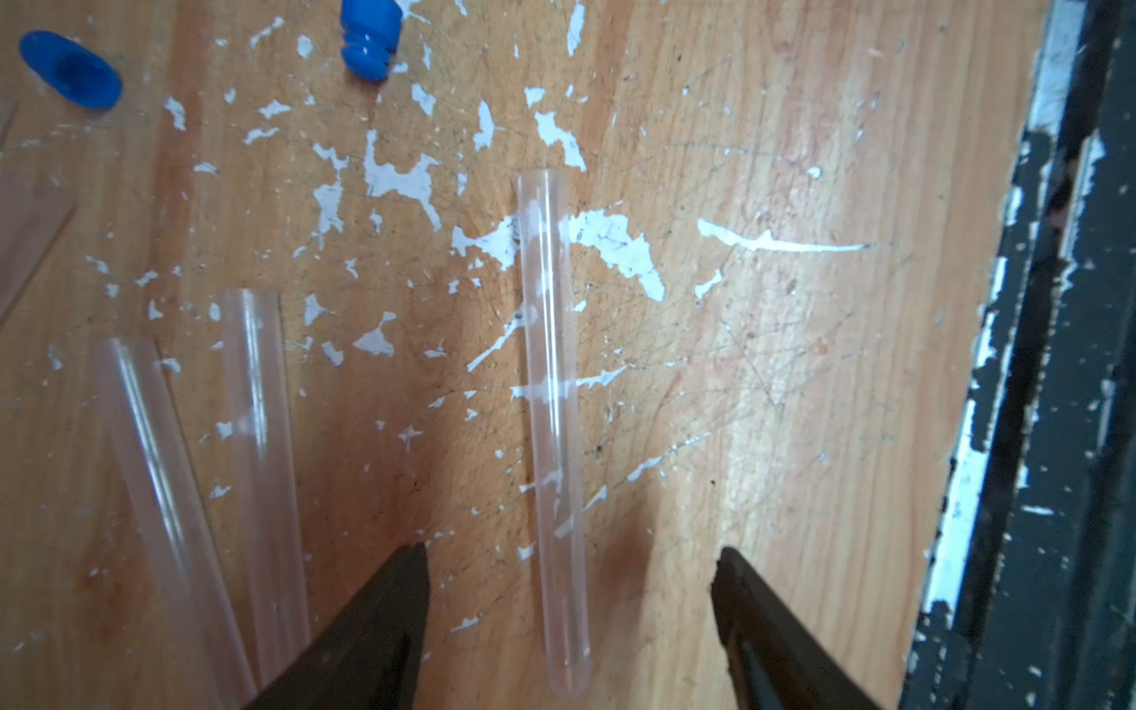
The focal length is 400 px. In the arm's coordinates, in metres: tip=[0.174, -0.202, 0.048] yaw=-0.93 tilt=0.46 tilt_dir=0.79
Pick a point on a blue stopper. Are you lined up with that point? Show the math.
Blue stopper: at (384, 25)
Spot straight below the gripper: (583, 507)
Error right in the picture ≈ -0.058 m
Error up in the picture ≈ 0.141 m
Picture right, in the arm's axes = (cos(yaw), sin(yaw)) = (cos(-0.93), sin(-0.93)) = (0.598, -0.802)
Picture up, in the arm's axes = (-sin(yaw), cos(yaw)) = (0.802, 0.598)
Move = error right · picture right + error up · picture up = -0.058 · (0.598, -0.802) + 0.141 · (0.802, 0.598) = (0.078, 0.131) m
Target = tip + move = (0.174, -0.202) + (0.078, 0.131) = (0.252, -0.071) m
Length of the move = √(0.078² + 0.131²) = 0.152 m
Lined up (within 0.02 m)? 0.152 ≥ 0.02, so no
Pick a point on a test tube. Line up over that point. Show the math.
Test tube: at (542, 186)
Spot straight below the gripper: (583, 507)
Error right in the picture ≈ -0.012 m
Error up in the picture ≈ 0.096 m
Picture right, in the arm's axes = (cos(yaw), sin(yaw)) = (cos(-0.93), sin(-0.93)) = (0.598, -0.802)
Picture up, in the arm's axes = (-sin(yaw), cos(yaw)) = (0.802, 0.598)
Move = error right · picture right + error up · picture up = -0.012 · (0.598, -0.802) + 0.096 · (0.802, 0.598) = (0.070, 0.067) m
Target = tip + move = (0.174, -0.202) + (0.070, 0.067) = (0.244, -0.135) m
Length of the move = √(0.070² + 0.067²) = 0.097 m
Lined up before moving (within 0.02 m)? 0.097 ≥ 0.02, so no
